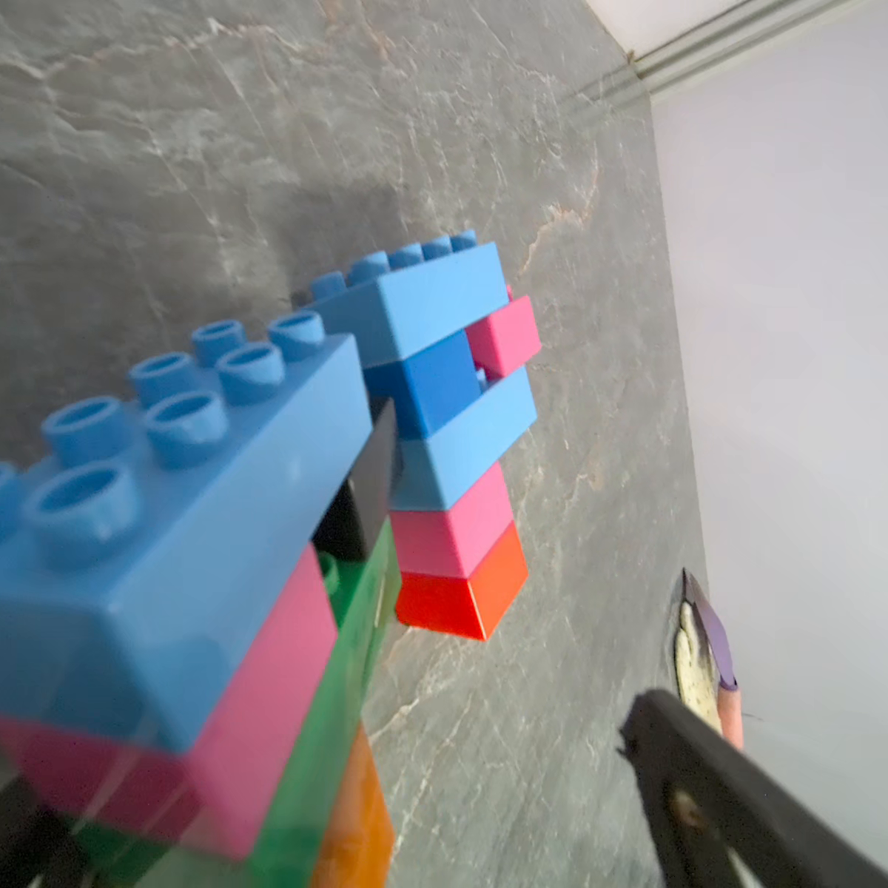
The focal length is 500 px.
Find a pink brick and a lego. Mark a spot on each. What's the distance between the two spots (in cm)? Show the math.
Pink brick: at (443, 541), depth ≈ 13.3 cm
Lego: at (404, 300), depth ≈ 12.2 cm
Gap in the image plane ≈ 5.8 cm
Depth gap = 13.3 - 12.2 = 1.1 cm
Distance = sqrt(gap in the image plane^2 + depth gap^2) = sqrt(5.8^2 + 1.1^2) = 5.9 cm
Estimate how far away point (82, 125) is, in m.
0.099
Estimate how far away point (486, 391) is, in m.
0.149
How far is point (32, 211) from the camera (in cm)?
9.2
